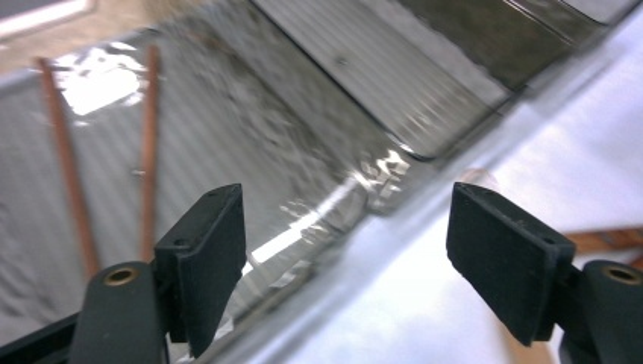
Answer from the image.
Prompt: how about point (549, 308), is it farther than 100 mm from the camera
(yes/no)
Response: No

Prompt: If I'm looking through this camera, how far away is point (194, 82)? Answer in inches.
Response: 10 in

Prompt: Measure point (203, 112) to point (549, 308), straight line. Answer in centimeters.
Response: 24 cm

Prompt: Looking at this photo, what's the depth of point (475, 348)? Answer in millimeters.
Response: 191 mm

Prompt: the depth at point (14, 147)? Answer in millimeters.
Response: 220 mm

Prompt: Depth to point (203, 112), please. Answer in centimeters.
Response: 25 cm

